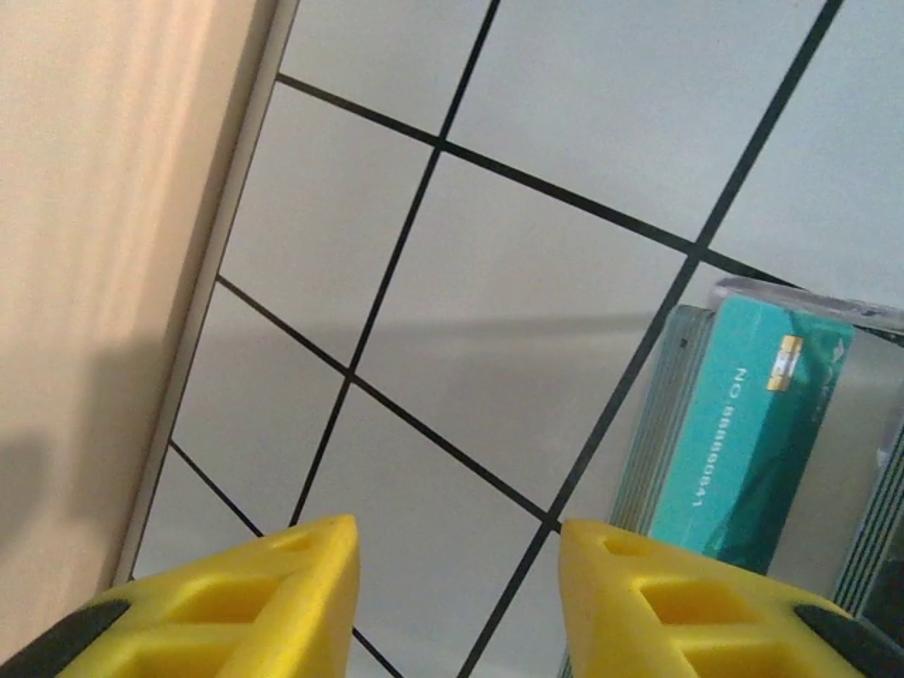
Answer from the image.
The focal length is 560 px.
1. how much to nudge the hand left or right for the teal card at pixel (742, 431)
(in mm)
The sideways correction needed to align the end effector with the teal card at pixel (742, 431) is 53 mm to the right.
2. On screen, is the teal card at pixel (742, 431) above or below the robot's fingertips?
In the photo, the teal card at pixel (742, 431) is above the robot's fingertips.
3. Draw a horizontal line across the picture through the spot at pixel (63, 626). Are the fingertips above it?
Yes.
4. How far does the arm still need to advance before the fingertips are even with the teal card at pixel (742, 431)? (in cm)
Looking down the gripper's axis, the fingertips are behind the teal card at pixel (742, 431) by 1.7 cm.
